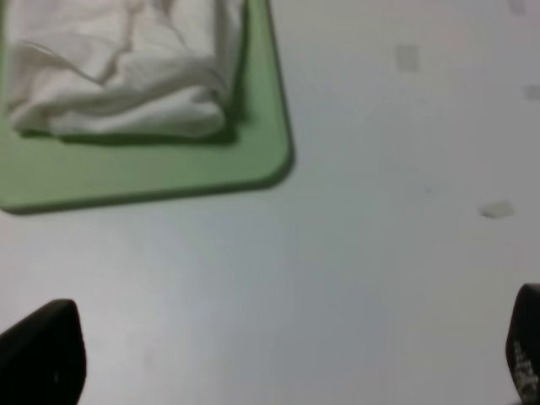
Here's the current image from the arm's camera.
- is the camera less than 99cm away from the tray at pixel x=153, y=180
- yes
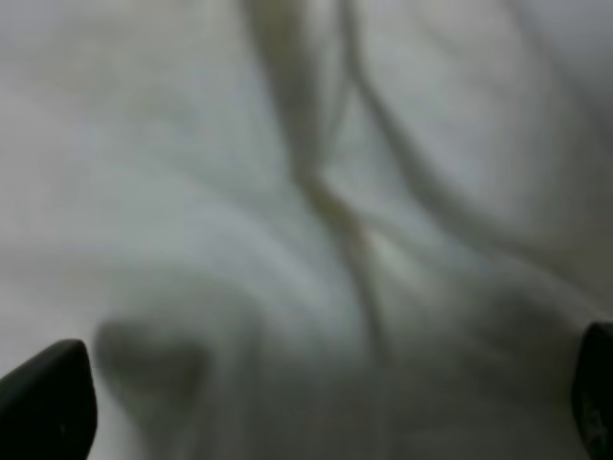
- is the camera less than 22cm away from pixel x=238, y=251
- yes
